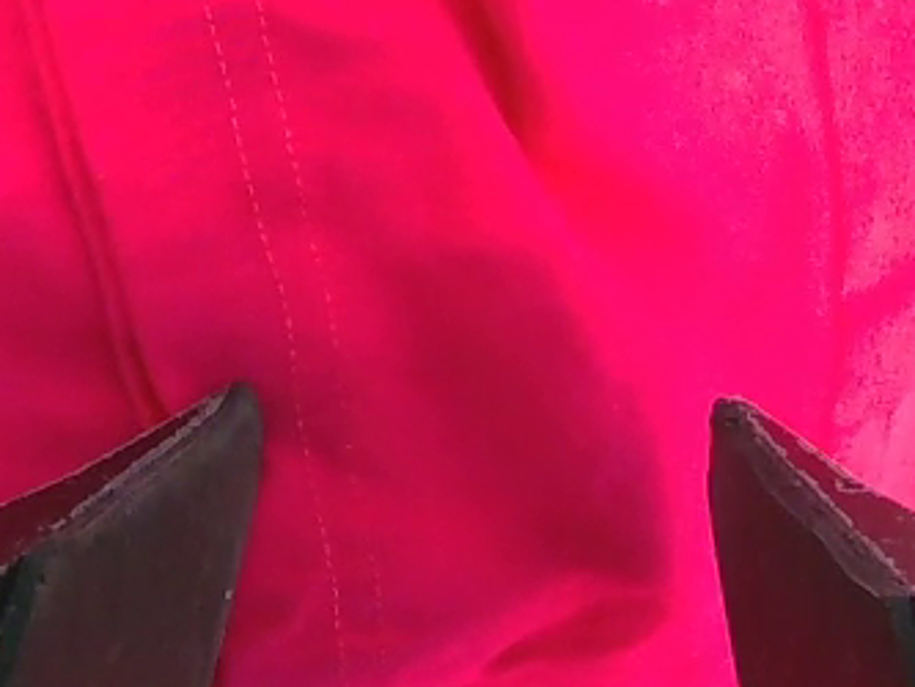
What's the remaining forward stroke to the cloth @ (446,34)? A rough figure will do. About 4 cm.
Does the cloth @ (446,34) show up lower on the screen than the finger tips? No.
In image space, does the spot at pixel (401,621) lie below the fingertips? Yes.
